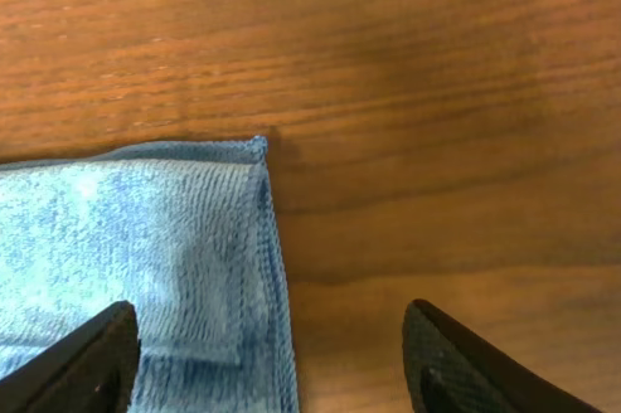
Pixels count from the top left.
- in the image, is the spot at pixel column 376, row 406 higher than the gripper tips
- No.
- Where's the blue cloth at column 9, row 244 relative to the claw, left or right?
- Left.
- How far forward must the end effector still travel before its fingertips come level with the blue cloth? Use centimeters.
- Looks like 3.8 centimeters.
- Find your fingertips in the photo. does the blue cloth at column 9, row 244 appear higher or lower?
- In the photo, the blue cloth at column 9, row 244 appears higher than the fingertips.
